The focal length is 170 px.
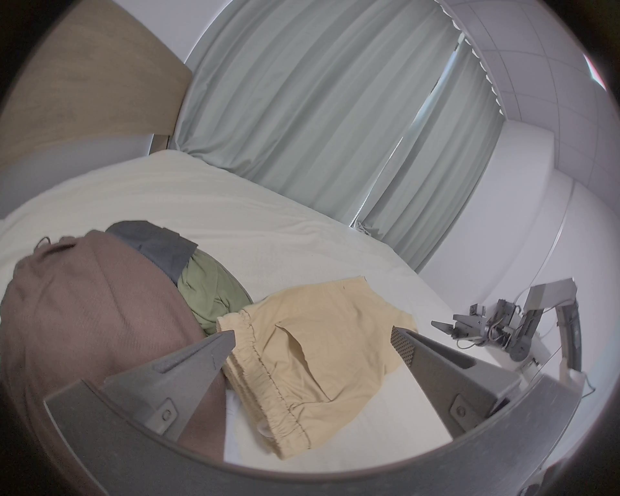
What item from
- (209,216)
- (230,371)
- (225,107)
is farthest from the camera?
(225,107)

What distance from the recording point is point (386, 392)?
21.4 centimetres

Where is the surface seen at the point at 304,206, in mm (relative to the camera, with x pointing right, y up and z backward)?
(-39, 288, -1130)

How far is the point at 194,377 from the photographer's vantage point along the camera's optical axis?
0.049 m

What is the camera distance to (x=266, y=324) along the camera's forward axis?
191 mm

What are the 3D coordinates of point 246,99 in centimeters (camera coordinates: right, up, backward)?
(-36.0, 84.4, -71.8)

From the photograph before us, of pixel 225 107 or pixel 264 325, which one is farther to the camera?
pixel 225 107

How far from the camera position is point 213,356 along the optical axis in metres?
0.067

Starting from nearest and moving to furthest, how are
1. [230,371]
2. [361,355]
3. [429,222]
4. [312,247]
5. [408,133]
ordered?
[230,371] < [361,355] < [312,247] < [408,133] < [429,222]

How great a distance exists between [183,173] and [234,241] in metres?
0.457

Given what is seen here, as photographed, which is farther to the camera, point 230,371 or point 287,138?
point 287,138

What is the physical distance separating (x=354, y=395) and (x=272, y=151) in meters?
1.170

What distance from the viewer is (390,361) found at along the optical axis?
0.270 m

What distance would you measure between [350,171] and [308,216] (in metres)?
0.532

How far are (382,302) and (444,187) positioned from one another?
1645 mm

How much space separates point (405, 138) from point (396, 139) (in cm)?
9.0

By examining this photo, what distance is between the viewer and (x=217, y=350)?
0.071m

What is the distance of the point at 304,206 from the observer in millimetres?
1163

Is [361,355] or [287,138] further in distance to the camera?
[287,138]

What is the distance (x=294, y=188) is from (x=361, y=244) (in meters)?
0.596

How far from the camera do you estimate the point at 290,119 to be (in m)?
0.869

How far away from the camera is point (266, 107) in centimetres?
77.7

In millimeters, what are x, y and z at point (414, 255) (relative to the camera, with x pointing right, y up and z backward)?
(1230, -88, -1776)
